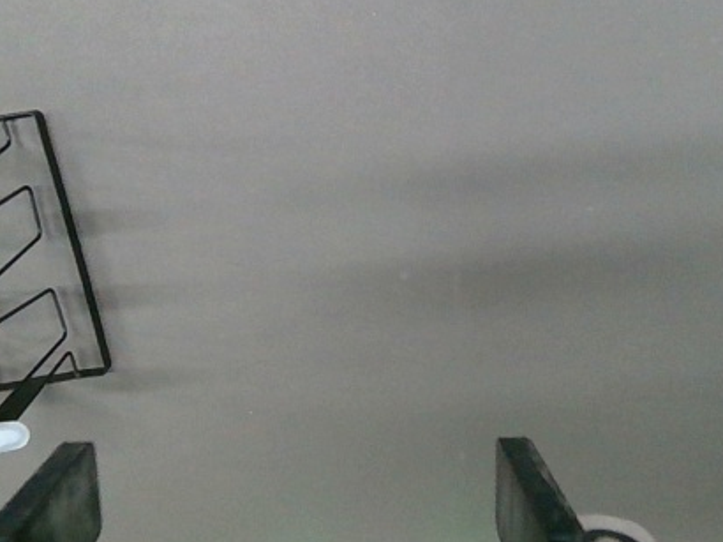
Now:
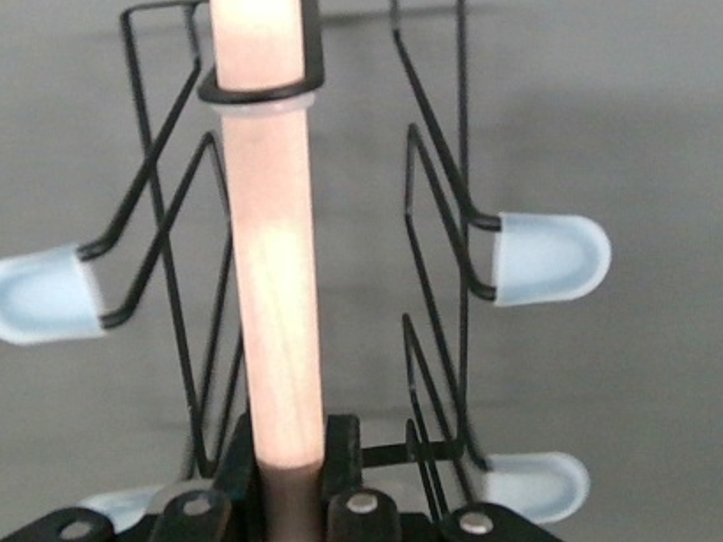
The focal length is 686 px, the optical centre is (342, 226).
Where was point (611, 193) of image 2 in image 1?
out of view
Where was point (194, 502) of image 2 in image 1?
on the gripper
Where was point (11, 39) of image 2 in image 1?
[466, 59]
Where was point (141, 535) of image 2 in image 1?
on the gripper
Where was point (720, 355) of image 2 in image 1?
out of view
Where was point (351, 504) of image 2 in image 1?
on the gripper
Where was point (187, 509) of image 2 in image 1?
on the gripper
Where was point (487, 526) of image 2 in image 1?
on the gripper
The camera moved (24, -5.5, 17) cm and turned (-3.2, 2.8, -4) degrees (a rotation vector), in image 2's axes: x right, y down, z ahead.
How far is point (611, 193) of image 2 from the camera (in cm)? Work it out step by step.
In image 1: out of view, so can't triangulate
Depth by eye ≈ 36.8 cm
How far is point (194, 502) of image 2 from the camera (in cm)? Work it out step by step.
In image 1: it moves with the camera, so can't triangulate
Depth by eye ≈ 12.0 cm
